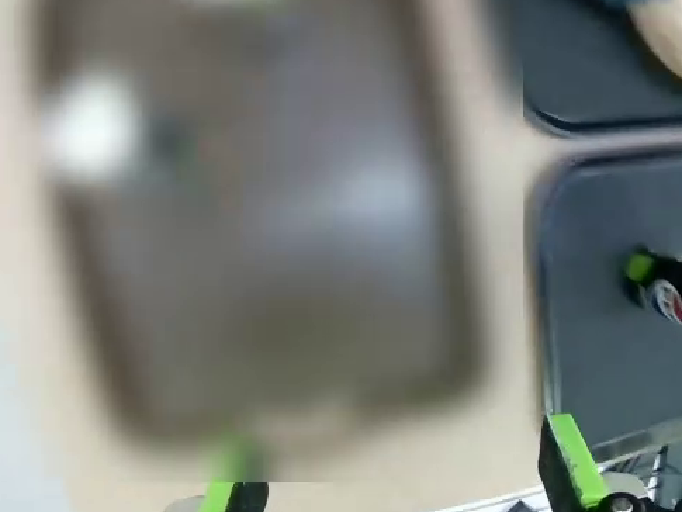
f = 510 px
What's the depth of the spot at pixel column 40, row 286 in this frame in millimetres? Answer in a sentence. The depth of the spot at pixel column 40, row 286 is 353 mm.
How far away from the viewer does the spot at pixel column 640, row 158 sit in millimetres? Answer in a sentence. The estimated depth of the spot at pixel column 640, row 158 from the camera is 354 mm.
Along the viewing direction, how far away is the spot at pixel column 222, row 155 in millimetres? Answer in a sentence. Looking through the camera, the spot at pixel column 222, row 155 is about 344 mm away.
Estimate how far the spot at pixel column 103, row 501 lies from the spot at pixel column 452, row 353 in the physical scene. Report lengths in millimetres. Answer in a sentence. In the real scene, the spot at pixel column 452, row 353 and the spot at pixel column 103, row 501 are separated by 332 mm, point to point.
